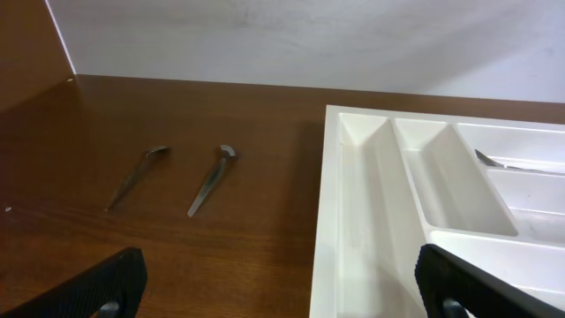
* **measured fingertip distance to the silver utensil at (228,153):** 330 mm
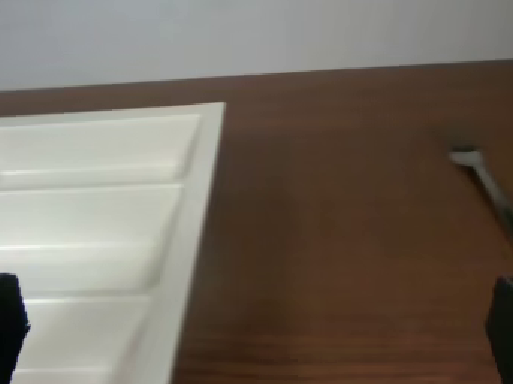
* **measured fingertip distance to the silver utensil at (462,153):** 384 mm
